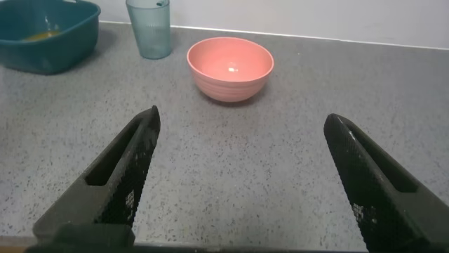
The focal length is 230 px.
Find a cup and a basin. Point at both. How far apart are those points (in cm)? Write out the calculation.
Cup: at (149, 28), depth ~ 45.3 cm
Basin: at (70, 43), depth ~ 41.6 cm
Gap across the image ~ 14.2 cm
Depth gap = 45.3 - 41.6 = 3.7 cm
Straight-line distance = sqrt(gap across the image**2 + depth gap**2) = sqrt(14.2**2 + 3.7**2) = 14.7 cm
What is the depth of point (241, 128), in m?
0.370
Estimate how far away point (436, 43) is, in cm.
63.3
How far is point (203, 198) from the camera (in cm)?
28.1
